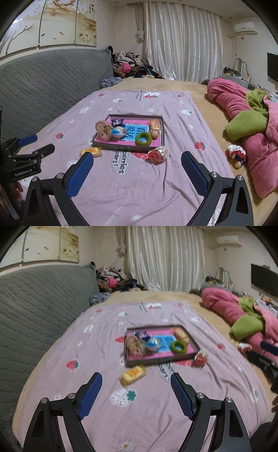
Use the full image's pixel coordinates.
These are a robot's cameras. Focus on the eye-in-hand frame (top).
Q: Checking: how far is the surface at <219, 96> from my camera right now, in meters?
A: 0.686 m
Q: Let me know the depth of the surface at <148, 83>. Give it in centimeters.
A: 136.2 cm
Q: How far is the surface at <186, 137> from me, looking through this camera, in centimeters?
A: 45.0 cm
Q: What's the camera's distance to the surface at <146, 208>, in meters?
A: 0.214 m
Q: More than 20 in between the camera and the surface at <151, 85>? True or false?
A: True
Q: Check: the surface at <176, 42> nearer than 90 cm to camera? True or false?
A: False
